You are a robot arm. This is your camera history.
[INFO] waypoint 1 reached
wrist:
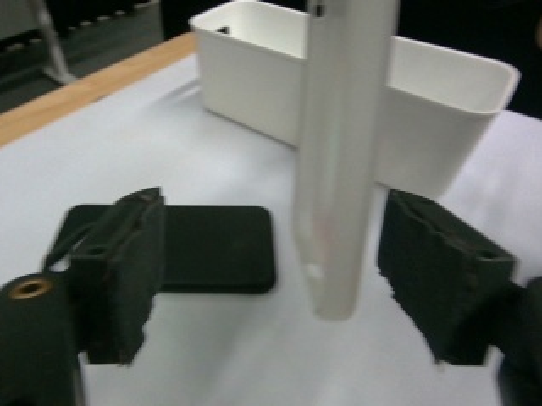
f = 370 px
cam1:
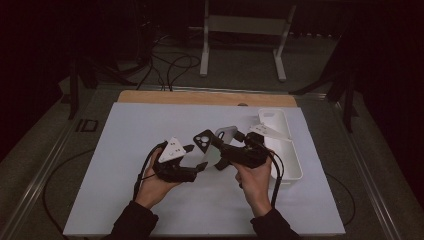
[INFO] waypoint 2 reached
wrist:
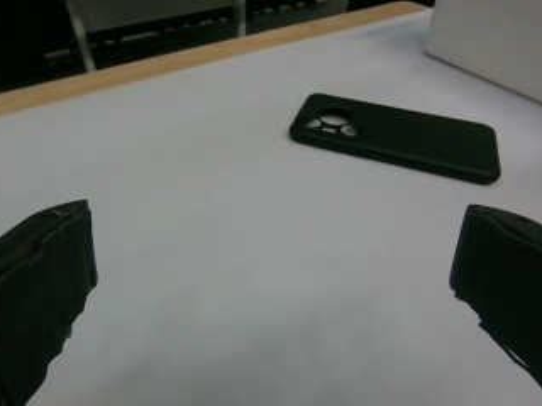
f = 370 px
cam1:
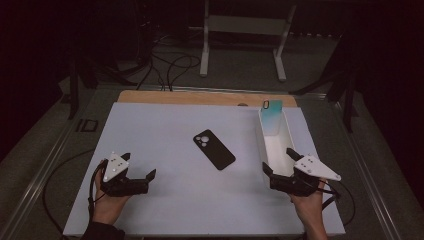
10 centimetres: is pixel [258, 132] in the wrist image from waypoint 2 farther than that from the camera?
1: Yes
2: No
1
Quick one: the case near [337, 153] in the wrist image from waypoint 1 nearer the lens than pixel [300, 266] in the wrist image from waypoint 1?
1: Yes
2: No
1
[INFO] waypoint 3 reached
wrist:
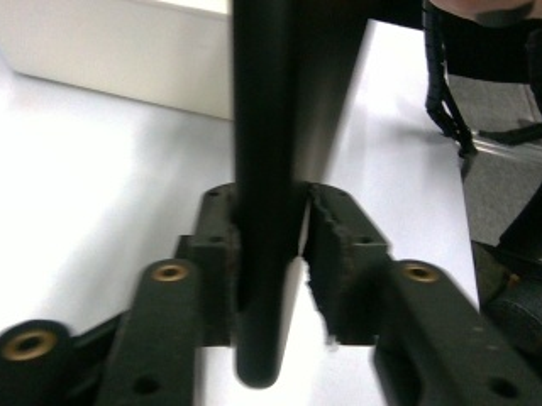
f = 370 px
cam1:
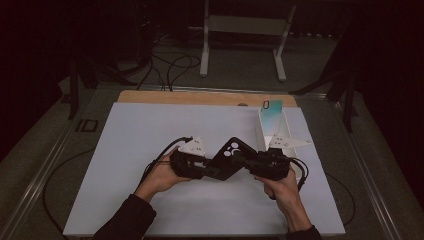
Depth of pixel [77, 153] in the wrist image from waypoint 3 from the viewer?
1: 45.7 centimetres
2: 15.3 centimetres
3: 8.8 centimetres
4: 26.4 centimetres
4
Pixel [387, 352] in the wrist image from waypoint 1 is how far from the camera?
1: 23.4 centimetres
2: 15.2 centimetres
1
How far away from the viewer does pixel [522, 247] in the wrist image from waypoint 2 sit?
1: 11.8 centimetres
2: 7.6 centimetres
2
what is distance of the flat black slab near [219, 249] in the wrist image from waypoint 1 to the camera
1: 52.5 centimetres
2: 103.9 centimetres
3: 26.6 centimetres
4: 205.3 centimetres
3
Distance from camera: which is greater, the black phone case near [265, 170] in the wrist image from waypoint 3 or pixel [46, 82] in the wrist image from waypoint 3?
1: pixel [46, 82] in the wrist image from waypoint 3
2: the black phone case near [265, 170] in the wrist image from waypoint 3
1
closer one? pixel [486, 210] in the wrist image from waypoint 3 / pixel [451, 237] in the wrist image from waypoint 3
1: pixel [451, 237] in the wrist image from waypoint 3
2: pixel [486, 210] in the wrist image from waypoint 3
1
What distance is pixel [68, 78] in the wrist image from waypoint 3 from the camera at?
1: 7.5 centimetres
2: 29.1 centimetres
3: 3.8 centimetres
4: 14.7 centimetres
2
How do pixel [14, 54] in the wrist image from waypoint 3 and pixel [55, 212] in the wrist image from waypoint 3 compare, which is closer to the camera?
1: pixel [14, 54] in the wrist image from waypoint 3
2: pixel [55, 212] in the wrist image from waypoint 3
2
